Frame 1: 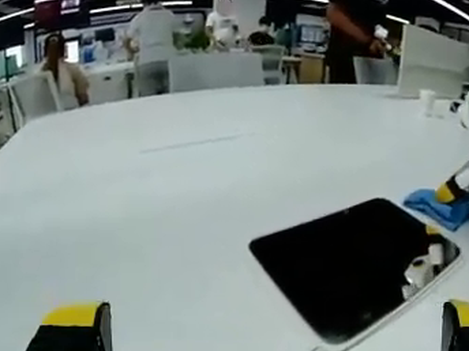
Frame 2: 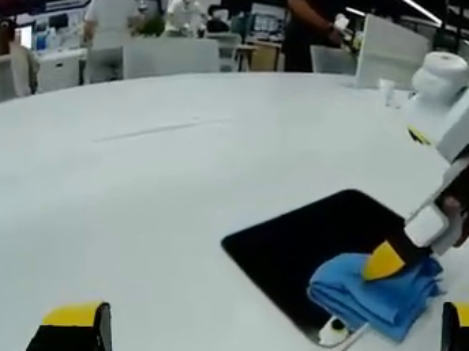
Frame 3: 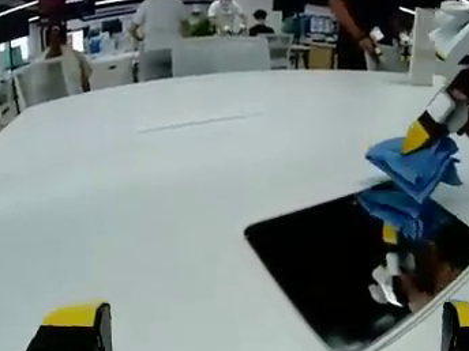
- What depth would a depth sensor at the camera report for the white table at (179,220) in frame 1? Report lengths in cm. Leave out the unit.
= 39.2
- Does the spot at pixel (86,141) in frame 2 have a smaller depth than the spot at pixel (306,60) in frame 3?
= Yes
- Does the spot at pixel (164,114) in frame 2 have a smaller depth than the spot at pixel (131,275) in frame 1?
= No
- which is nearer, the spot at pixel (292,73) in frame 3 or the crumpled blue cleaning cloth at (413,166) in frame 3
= crumpled blue cleaning cloth at (413,166) in frame 3
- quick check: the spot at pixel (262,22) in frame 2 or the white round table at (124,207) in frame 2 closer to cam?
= white round table at (124,207) in frame 2
